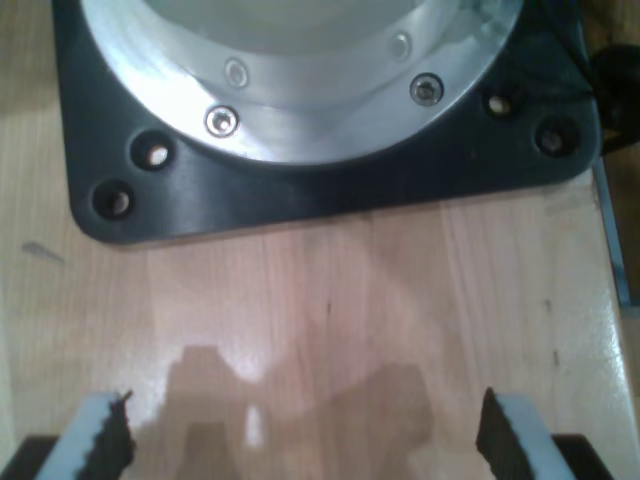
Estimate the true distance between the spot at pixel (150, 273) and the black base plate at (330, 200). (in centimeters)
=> Roughly 5.5 centimeters in a straight line.
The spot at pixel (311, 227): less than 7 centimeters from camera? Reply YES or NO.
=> NO
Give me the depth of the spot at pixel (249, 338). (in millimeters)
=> It's roughly 171 millimeters from the lens.
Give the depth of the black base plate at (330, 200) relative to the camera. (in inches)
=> Approximately 6.7 inches.
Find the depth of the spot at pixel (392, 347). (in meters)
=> 0.169 meters or so.
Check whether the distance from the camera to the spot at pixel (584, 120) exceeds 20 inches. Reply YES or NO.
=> NO
